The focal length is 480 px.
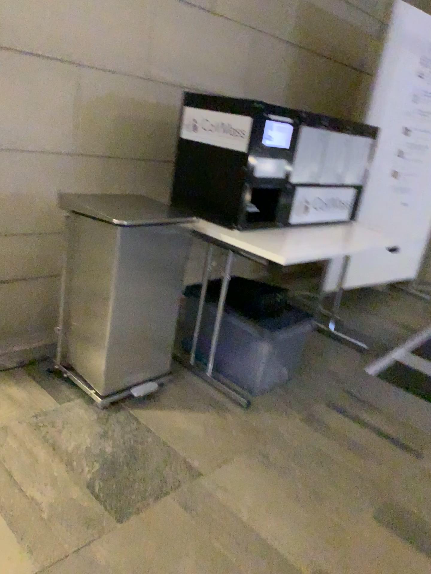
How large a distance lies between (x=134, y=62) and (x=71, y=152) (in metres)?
0.53

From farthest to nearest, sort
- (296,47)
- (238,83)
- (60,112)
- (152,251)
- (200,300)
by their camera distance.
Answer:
(296,47) > (238,83) > (200,300) > (60,112) > (152,251)

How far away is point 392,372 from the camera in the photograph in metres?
2.59

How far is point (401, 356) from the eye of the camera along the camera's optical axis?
9.12 feet

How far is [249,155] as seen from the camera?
189cm

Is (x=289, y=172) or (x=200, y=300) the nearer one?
(x=289, y=172)

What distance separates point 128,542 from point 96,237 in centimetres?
101

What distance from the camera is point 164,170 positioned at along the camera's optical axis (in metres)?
2.65

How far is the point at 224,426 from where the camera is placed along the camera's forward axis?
1.92 m

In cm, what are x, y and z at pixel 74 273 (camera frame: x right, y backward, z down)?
(-60, -202, -3)

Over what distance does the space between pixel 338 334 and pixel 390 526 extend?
158cm

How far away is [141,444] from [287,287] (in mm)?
2257

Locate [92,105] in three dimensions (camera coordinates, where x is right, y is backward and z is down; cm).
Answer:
(-57, -221, -82)

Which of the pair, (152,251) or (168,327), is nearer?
(152,251)

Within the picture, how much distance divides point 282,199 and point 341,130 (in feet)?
1.59

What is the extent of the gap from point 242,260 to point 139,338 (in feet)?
5.63

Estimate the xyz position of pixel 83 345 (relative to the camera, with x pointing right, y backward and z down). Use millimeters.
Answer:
(-543, -1959, 267)

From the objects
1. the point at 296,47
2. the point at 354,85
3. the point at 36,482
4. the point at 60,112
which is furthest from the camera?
the point at 354,85

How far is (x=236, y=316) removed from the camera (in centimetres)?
222

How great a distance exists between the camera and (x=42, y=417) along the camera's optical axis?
5.81 feet

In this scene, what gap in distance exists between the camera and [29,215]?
219 centimetres

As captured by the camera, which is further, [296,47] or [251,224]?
[296,47]

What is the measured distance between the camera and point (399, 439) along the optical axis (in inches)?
79.6
